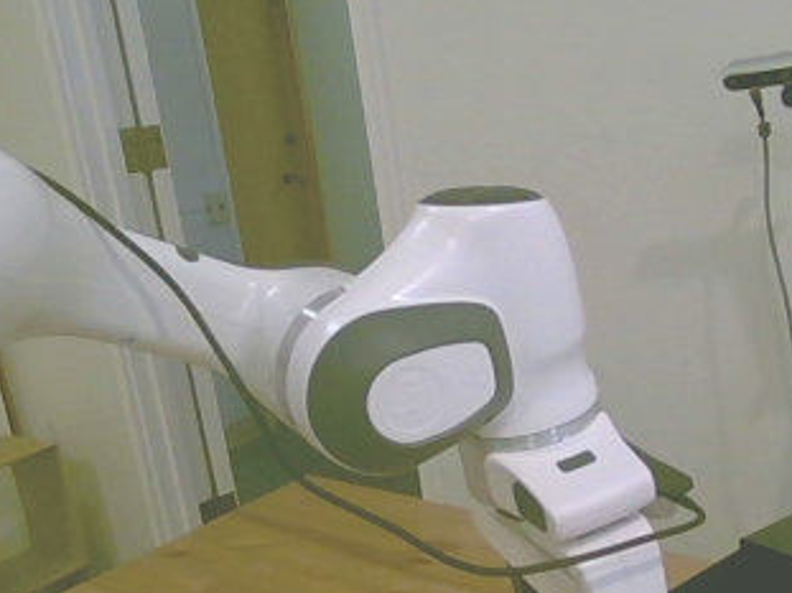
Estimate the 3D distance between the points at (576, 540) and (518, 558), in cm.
11.6
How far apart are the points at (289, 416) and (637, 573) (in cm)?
20.1
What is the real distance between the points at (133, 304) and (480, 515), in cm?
27.6
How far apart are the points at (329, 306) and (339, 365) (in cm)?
4.2
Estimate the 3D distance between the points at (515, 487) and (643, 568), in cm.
8.0
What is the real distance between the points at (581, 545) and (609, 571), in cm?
1.9
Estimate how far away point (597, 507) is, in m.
0.522
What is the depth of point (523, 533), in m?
0.616
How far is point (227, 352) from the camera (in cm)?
57.7
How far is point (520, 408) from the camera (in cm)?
54.5
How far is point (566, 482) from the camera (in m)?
0.534
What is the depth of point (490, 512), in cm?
66.4
